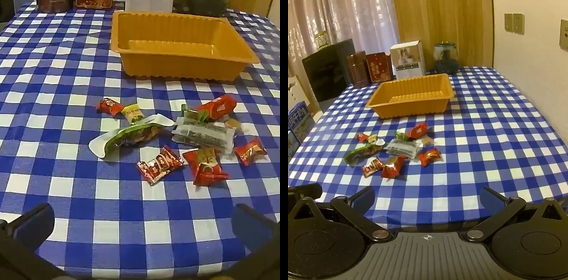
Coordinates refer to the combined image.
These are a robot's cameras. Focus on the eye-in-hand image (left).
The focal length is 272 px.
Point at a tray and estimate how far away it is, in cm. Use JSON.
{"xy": [183, 62], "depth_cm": 47.1}
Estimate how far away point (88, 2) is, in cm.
71.6
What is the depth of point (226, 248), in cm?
27.6
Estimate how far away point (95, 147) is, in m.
0.36
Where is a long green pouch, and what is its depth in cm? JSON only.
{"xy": [129, 137], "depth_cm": 35.6}
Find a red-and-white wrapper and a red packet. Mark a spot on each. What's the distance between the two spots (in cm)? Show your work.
Red-and-white wrapper: pixel (160, 164), depth ≈ 34.1 cm
Red packet: pixel (207, 166), depth ≈ 32.2 cm
Offset across the image ≈ 5.7 cm
Depth offset = 34.1 - 32.2 = 1.9 cm
Straight-line distance = √(offset across the image² + depth offset²) = √(5.7² + 1.9²) = 6.0 cm
